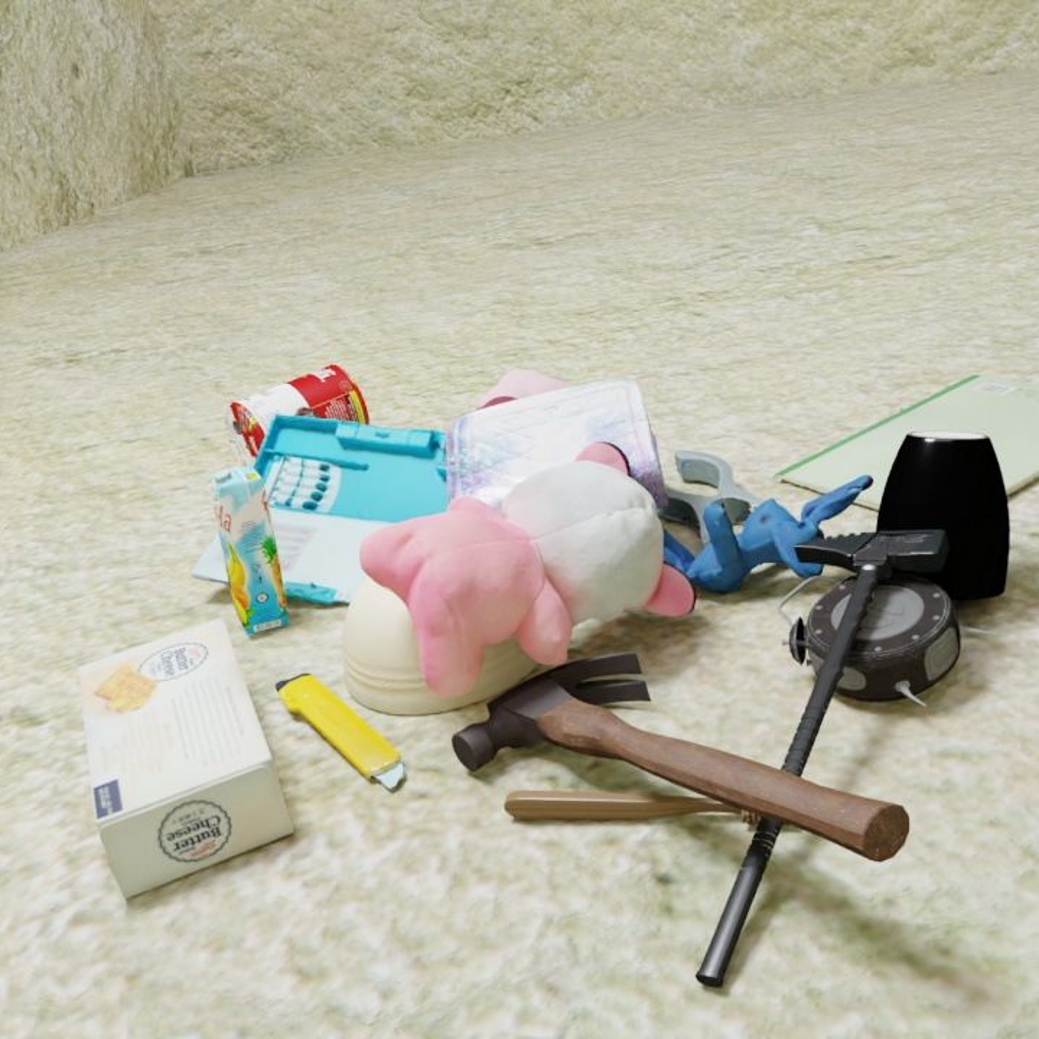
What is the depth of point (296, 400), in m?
1.281
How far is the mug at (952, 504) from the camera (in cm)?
87.1
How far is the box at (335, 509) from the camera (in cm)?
110.5
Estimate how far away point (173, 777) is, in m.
0.816
